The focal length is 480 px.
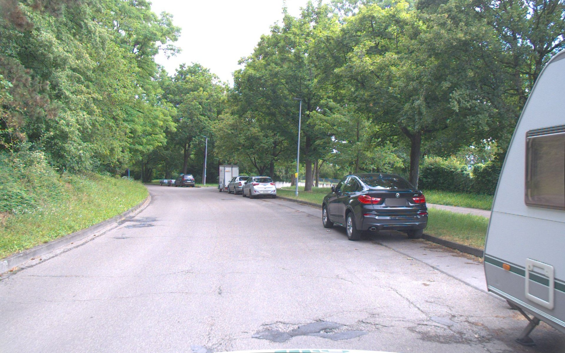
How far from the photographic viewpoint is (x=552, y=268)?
3.84m

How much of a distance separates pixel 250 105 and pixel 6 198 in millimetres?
23604

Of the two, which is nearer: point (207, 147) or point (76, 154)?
point (76, 154)

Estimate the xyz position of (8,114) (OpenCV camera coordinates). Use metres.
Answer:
(-6.40, -1.30, 10.91)

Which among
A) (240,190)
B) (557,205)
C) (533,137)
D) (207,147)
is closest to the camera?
(557,205)

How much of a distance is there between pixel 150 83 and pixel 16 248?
33.6 metres

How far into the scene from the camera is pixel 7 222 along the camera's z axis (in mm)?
10070

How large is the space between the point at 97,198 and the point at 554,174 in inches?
709

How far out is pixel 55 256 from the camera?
8.94 metres

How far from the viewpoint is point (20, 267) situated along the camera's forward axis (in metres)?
7.88

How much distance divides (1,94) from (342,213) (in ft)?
27.7

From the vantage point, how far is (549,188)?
407 centimetres

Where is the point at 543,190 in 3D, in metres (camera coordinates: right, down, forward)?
(2.23, 0.14, 4.14)

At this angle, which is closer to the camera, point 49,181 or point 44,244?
point 44,244

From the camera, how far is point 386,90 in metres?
15.7

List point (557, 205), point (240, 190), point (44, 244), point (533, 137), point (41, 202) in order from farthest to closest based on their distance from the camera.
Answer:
point (240, 190) → point (41, 202) → point (44, 244) → point (533, 137) → point (557, 205)

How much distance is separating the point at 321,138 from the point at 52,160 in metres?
18.4

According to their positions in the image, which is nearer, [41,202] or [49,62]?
[41,202]

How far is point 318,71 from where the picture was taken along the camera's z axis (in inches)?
755

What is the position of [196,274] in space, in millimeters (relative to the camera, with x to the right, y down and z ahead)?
(-1431, 1513, 7492)

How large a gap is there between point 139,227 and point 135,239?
8.91ft

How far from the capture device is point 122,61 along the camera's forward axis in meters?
26.1

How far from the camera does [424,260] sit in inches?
351
